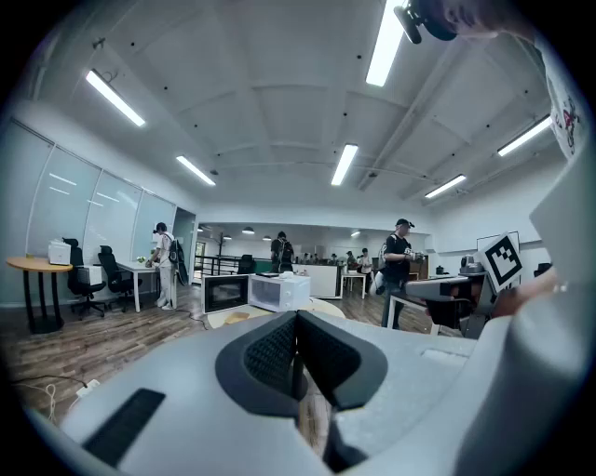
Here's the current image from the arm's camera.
How far is the point at (365, 305) from the point at (297, 181)?
[a] 418 centimetres
[b] 590 centimetres
[c] 832 centimetres
[d] 296 centimetres
=> a
quick check: the point at (297, 181) or the point at (358, 287) closer to cam?
[a] the point at (297, 181)
[b] the point at (358, 287)
=> a
How far away does the point at (208, 200) sit from the point where this was shot?
[a] 636 centimetres
[b] 442 centimetres
=> b
Give me the range from the camera to the point at (365, 305).
[a] 336 centimetres
[b] 650 centimetres
=> a
The point at (345, 127) and the point at (208, 200): distance?
[a] 473 centimetres
[b] 826 centimetres
=> a
Which of the point at (413, 310) and the point at (253, 216) is at the front, depth-wise?
[a] the point at (413, 310)
[b] the point at (253, 216)
=> a
what depth is the point at (345, 127) at
[a] 145 centimetres
[b] 236 centimetres
=> b
